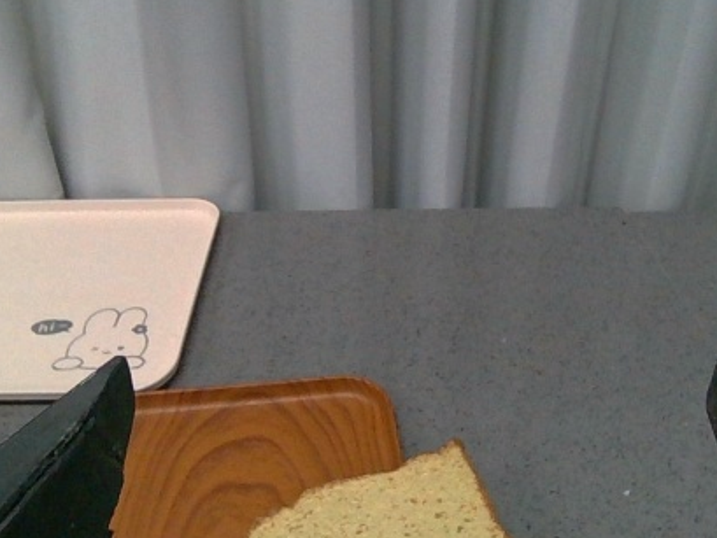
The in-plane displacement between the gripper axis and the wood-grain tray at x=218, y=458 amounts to 92 mm to the left and 285 mm down.
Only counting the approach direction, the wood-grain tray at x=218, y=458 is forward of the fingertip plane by 230 mm.
